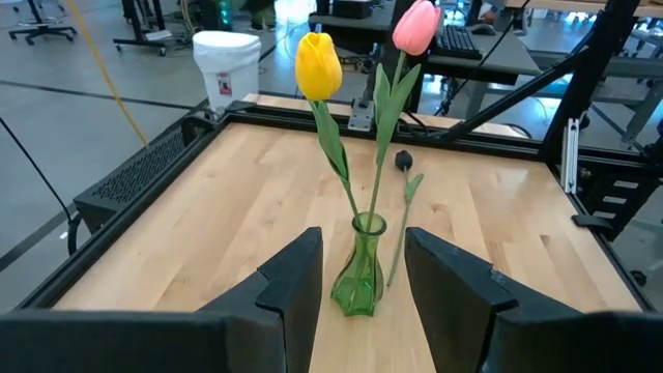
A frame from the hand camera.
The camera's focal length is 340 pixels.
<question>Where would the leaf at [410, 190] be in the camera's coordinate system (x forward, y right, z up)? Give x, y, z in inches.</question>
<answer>(23.9, 5.4, 0.0)</answer>
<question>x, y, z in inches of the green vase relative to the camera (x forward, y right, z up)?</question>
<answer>(15.4, 1.1, -4.5)</answer>
